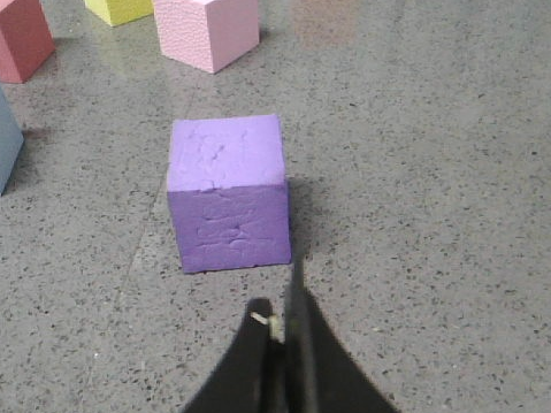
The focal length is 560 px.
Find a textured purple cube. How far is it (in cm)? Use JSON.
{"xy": [226, 185], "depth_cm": 26.9}
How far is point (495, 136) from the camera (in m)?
0.381
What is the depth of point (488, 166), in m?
0.357
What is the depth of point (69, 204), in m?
0.354
